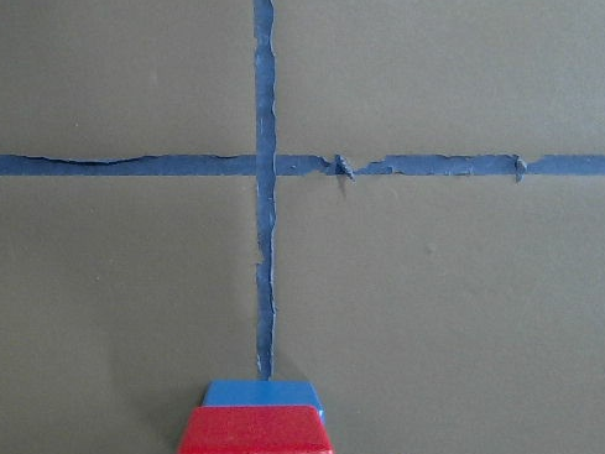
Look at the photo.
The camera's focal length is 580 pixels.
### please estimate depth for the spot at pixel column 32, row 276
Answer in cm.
Approx. 27 centimetres

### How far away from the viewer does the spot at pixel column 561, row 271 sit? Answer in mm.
Approx. 294 millimetres

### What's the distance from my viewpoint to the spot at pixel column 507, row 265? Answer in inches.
Approx. 11 inches

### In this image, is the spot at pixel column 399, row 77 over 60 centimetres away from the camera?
No

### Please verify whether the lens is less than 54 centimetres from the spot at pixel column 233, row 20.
Yes

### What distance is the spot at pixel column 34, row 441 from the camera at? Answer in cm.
Approx. 27 centimetres

